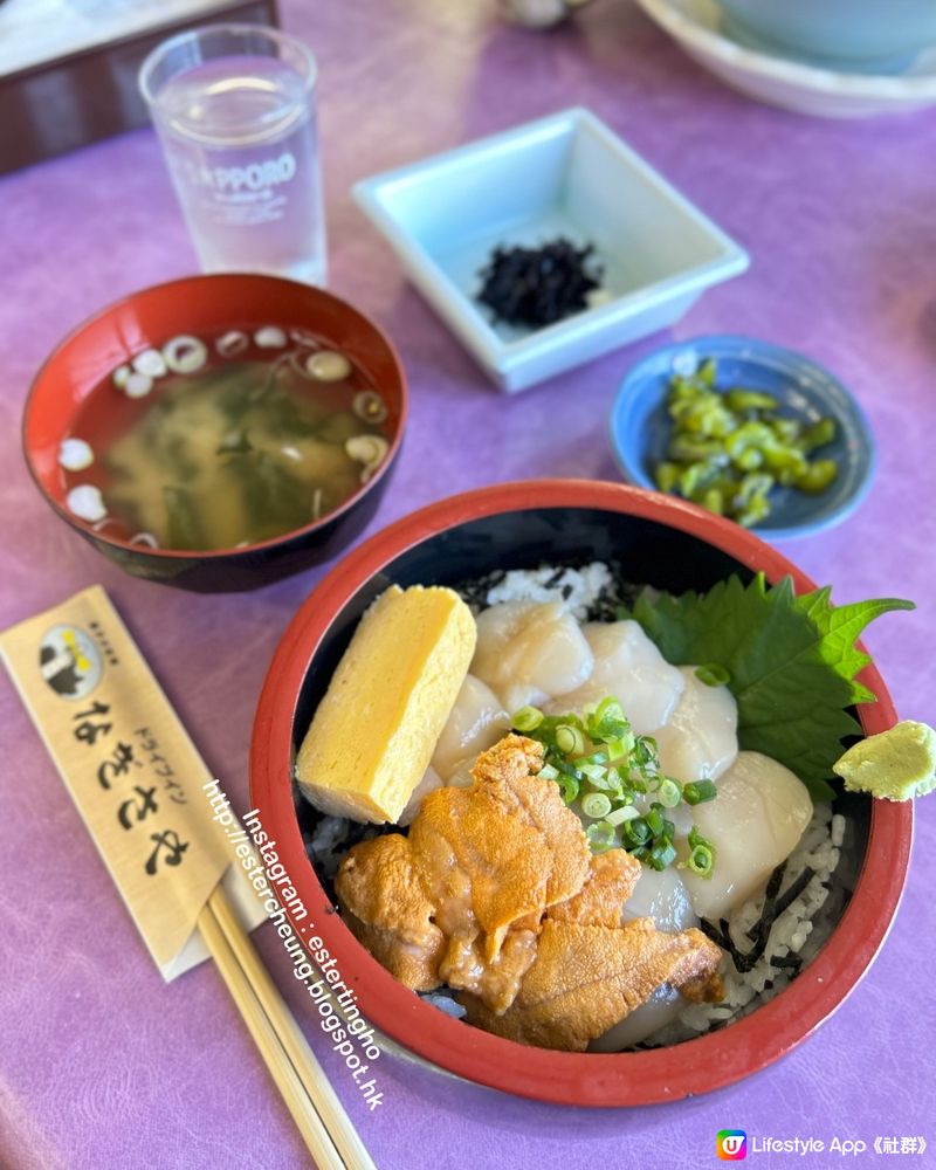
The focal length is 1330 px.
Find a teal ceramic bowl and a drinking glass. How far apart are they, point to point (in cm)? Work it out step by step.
Teal ceramic bowl: at (793, 400), depth ≈ 45.0 cm
Drinking glass: at (242, 146), depth ≈ 43.0 cm
Difference in the image plane ≈ 20.0 cm
Depth difference = 45.0 − 43.0 = 2.0 cm
Total distance = √(difference in the image plane² + depth difference²) = √(20.0² + 2.0²) = 20.1 cm
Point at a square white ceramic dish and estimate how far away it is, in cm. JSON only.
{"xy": [539, 211], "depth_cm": 51.6}
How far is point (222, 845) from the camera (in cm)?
36.2
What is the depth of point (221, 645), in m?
0.40
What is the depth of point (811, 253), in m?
0.51
